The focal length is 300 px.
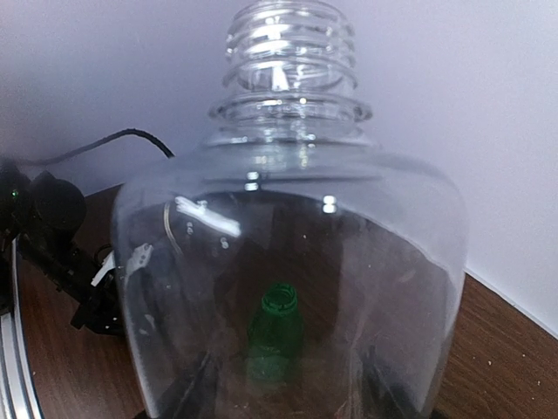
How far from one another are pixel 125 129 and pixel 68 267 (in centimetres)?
44.6

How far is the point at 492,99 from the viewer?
15.61 inches

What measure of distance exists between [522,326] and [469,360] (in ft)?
0.541

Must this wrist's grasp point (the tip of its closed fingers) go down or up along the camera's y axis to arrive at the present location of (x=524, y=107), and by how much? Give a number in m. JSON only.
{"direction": "up", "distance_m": 0.220}

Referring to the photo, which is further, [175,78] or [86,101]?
[175,78]

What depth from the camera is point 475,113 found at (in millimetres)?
429

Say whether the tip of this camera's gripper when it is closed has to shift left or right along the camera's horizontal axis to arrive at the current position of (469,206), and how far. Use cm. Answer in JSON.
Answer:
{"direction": "right", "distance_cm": 35.4}

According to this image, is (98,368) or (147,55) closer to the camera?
(98,368)

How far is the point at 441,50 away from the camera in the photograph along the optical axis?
1.418 feet

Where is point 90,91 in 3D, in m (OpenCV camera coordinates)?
(-0.414, -0.250, 0.507)

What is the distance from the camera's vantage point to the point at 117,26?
1.556 ft

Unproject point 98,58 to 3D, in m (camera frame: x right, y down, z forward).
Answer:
(-0.388, -0.315, 0.484)

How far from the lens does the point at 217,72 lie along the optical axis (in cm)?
71.3

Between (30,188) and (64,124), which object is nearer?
(30,188)

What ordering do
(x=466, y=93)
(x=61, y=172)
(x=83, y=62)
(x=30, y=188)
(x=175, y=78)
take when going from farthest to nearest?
1. (x=175, y=78)
2. (x=61, y=172)
3. (x=83, y=62)
4. (x=466, y=93)
5. (x=30, y=188)

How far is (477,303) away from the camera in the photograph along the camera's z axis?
1.431 ft

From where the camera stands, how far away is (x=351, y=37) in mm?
560

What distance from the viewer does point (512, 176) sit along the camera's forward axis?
0.409 meters

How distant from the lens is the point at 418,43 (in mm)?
460

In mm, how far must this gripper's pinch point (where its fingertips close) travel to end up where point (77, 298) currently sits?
309

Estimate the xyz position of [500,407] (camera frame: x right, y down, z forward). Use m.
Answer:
(0.311, 0.285, 0.275)

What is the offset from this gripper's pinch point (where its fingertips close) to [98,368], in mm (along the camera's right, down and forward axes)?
(-240, 154, 200)

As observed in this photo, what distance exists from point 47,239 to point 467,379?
55.2 cm

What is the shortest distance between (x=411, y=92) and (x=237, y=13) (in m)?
0.485

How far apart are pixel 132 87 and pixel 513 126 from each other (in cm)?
76.8

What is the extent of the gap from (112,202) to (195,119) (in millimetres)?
314

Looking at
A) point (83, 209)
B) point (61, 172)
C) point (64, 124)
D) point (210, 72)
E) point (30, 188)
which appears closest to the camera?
point (30, 188)
